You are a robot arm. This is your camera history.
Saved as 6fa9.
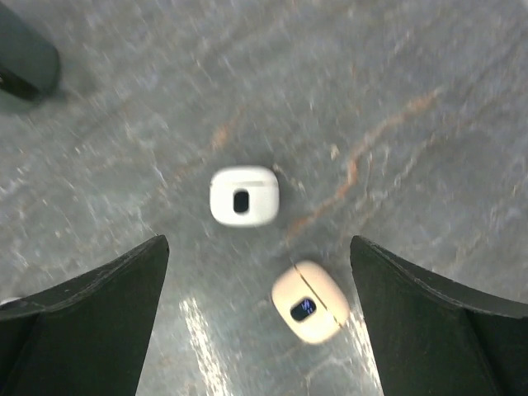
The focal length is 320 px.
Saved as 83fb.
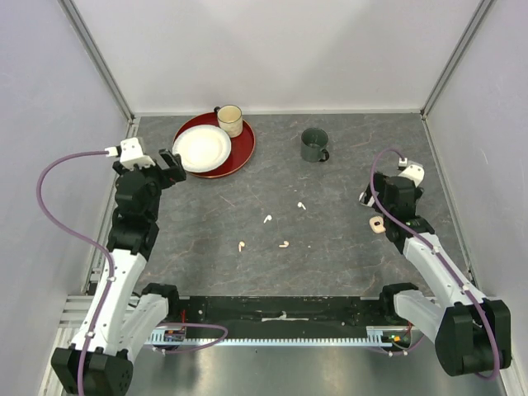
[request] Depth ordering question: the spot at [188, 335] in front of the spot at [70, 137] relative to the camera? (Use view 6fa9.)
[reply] Yes.
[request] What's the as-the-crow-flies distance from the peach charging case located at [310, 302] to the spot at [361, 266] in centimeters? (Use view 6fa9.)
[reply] 10.0cm.
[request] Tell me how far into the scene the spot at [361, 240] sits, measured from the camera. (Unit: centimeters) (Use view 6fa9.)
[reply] 13.6cm.
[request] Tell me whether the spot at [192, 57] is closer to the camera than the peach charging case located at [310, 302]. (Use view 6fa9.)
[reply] No.
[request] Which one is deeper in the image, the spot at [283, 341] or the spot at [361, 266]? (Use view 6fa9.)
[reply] The spot at [283, 341].
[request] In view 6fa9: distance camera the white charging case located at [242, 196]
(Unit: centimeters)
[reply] 24.1cm.
